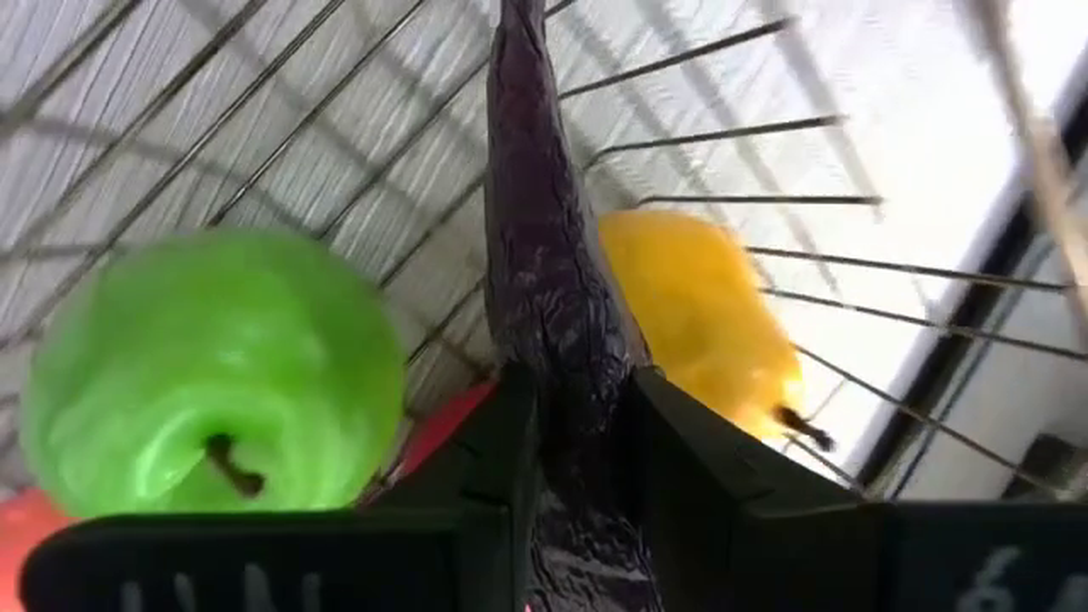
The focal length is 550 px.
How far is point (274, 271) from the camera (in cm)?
12.0
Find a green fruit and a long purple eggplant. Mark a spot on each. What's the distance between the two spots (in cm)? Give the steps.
Green fruit: at (213, 393), depth ≈ 10.8 cm
Long purple eggplant: at (556, 317), depth ≈ 9.8 cm
Offset across the image ≈ 6.9 cm
Depth offset = 10.8 − 9.8 = 1.0 cm
Total distance = √(offset across the image² + depth offset²) = √(6.9² + 1.0²) = 7.0 cm
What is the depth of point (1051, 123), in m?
0.28
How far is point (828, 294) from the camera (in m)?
0.26
